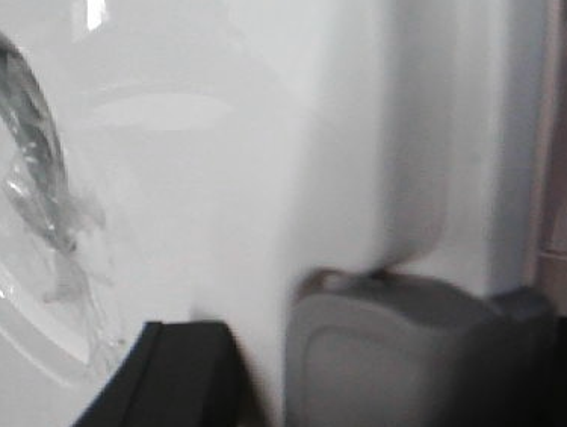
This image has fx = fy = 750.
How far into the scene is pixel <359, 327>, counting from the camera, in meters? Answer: 0.08 m.
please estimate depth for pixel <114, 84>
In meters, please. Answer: 0.12 m.
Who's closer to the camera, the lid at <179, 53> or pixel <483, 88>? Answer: Pixel <483, 88>.
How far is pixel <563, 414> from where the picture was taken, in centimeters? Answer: 9 cm.
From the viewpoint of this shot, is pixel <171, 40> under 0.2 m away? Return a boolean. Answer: True
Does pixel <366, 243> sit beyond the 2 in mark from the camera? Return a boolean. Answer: True
